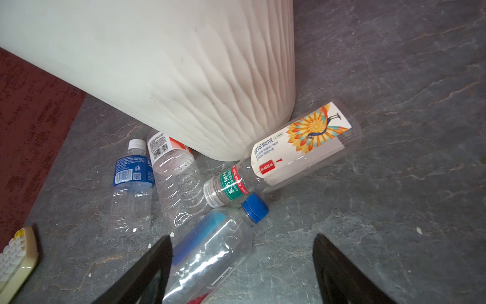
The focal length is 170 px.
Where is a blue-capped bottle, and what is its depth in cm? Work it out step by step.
Pixel: (215, 247)
Edge pixels: (191, 230), (232, 271)
Size in pixels = sqrt((232 - 191)**2 + (271 - 230)**2) = 58 px
True size ~ 6.5 cm
Distance from the camera = focal length * true size / size in pixels = 170 * 6.5 / 58 = 19.1 cm
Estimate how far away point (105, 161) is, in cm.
42.8
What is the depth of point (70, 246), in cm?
36.6
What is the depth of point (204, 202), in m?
0.237
